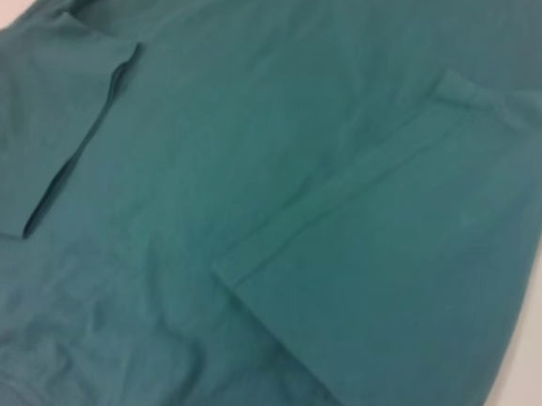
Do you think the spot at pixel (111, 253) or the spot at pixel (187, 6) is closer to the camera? spot at pixel (111, 253)
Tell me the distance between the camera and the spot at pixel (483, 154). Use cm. 31.2
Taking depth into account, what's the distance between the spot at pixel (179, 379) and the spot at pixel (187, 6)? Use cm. 31.0
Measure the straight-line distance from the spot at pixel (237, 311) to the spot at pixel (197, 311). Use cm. 2.1
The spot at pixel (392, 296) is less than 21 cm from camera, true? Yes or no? no
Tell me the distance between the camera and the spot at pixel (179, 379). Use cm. 27.8
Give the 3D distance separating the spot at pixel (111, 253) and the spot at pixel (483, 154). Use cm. 21.9
